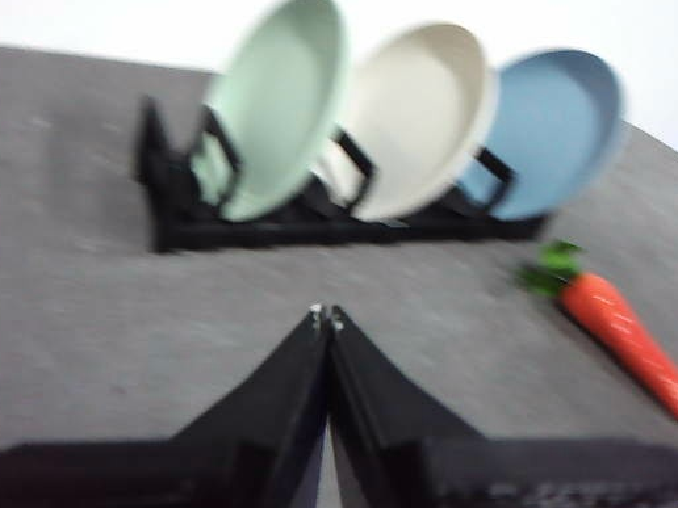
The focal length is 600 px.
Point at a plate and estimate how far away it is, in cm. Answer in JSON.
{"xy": [557, 126], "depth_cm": 62.1}
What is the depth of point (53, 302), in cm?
38.4
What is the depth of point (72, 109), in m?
0.608
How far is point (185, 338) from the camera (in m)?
0.389
